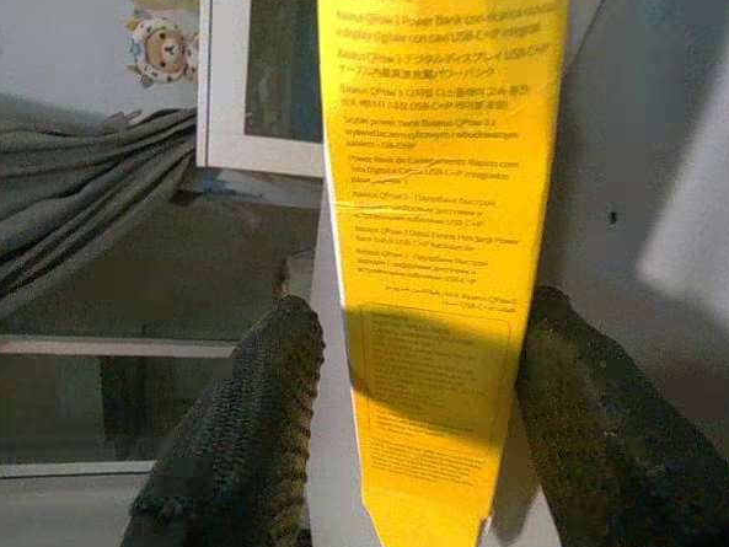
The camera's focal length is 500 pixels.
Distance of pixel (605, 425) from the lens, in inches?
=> 2.5 inches
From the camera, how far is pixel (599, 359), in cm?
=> 7.0 centimeters
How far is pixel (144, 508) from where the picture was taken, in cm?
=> 5.9 centimeters
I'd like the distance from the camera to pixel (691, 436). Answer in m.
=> 0.061 meters
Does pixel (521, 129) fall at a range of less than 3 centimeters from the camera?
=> No
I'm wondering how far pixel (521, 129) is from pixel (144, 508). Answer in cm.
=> 6.8 centimeters
